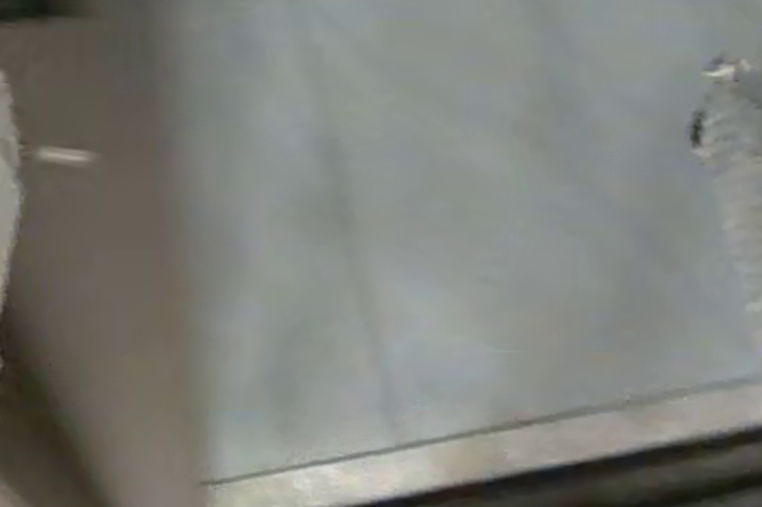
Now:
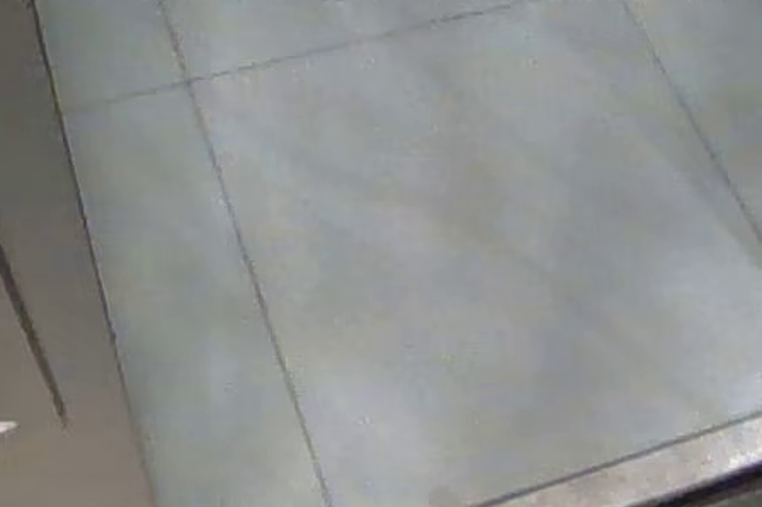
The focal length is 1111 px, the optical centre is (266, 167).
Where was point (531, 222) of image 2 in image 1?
[614, 158]
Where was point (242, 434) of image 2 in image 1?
[313, 327]
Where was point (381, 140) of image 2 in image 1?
[476, 63]
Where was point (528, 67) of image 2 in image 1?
[628, 7]
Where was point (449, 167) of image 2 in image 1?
[540, 96]
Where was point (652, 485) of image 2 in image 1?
[703, 421]
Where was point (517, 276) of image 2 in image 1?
[595, 208]
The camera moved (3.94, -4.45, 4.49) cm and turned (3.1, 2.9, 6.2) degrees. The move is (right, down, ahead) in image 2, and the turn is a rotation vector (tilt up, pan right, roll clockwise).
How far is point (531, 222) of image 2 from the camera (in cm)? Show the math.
In image 1: (614, 158)
Lens distortion: small
Without the rotation = (614, 158) rotated by (-3.1, -2.9, -6.2) degrees = (554, 184)
Disparity in y = 184 - 222 = -38 px
Pixels from centre = 184 - 167 = 17 px
Depth = (focal length * move down - pixels from centre * move ahead) / disparity = (1111 * (-4.45) - 17 * 4.49) / (-38) = (-4943.95 - 76.33) / (-38) = -5020.28 / (-38) = 132.1 cm
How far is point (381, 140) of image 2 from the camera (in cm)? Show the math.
In image 1: (476, 63)
Lens distortion: small
Without the rotation = (476, 63) rotated by (-3.1, -2.9, -6.2) degrees = (409, 105)
Disparity in y = 105 - 140 = -35 px
Pixels from centre = 105 - 167 = -62 px
Depth = (focal length * move down - pixels from centre * move ahead) / disparity = (1111 * (-4.45) - (-62) * 4.49) / (-35) = (-4943.95 - (-278.38)) / (-35) = -4665.57 / (-35) = 133.3 cm
